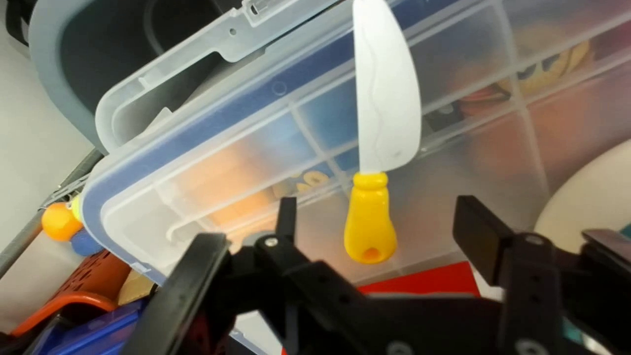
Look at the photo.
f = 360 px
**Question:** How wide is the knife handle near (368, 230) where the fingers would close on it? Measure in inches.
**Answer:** 0.8

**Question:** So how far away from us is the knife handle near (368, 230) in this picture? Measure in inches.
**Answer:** 6.5

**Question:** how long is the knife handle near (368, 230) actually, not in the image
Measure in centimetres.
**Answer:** 4.2

